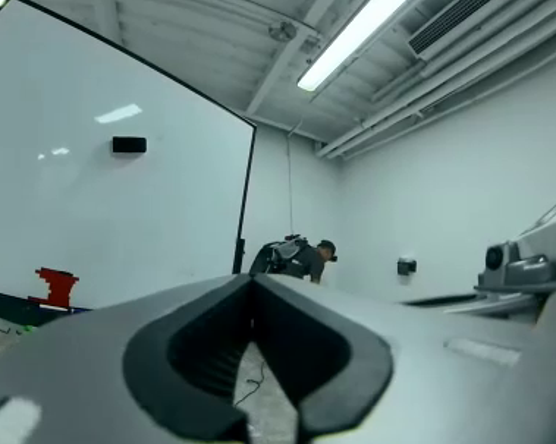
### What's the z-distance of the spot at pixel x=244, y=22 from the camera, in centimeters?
approx. 127.4 centimeters

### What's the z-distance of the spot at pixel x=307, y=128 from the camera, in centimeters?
approx. 270.5 centimeters

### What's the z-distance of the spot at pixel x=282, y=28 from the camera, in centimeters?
approx. 106.3 centimeters

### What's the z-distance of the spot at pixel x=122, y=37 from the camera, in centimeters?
approx. 129.1 centimeters

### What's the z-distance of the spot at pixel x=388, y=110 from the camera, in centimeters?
approx. 183.3 centimeters

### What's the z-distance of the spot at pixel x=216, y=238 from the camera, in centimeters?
approx. 81.7 centimeters

